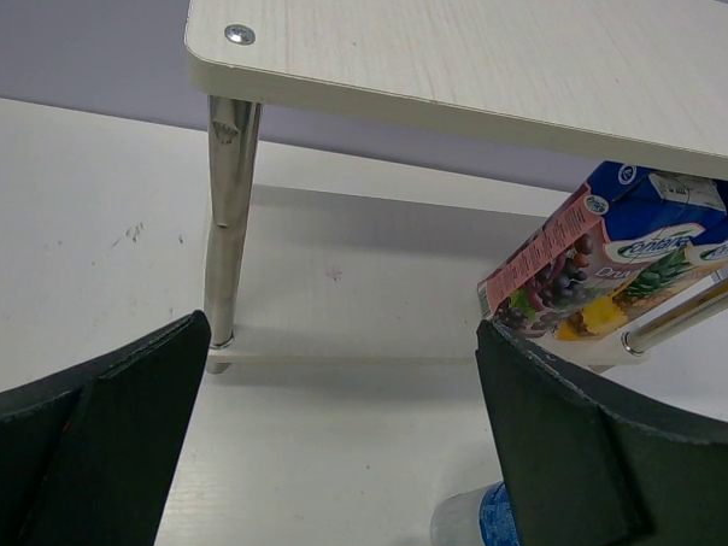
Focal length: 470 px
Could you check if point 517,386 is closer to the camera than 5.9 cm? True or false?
False

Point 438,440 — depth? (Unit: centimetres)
48.8

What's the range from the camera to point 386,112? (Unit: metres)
0.202

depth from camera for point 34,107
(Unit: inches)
22.0

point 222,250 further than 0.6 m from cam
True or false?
False

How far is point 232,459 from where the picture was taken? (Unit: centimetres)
42.2

